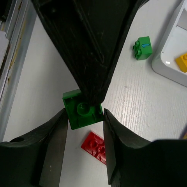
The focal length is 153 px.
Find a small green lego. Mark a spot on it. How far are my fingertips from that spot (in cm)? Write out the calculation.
Where the fingertips would meet: pixel (85, 112), depth ≈ 14.9 cm
Small green lego: pixel (142, 48), depth ≈ 26.6 cm
Ahead = object depth − fingertip depth = 26.6 − 14.9 = 11.7 cm
Right of the fingertips ≈ 9.4 cm
Down from the fingertips ≈ -10.0 cm
Total distance = √(ahead² + right² + down²) = √(11.7² + 9.4² + (-10.0)²) = 18.0 cm
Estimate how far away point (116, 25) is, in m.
0.100
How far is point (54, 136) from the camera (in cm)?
9.0
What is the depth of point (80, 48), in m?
0.105
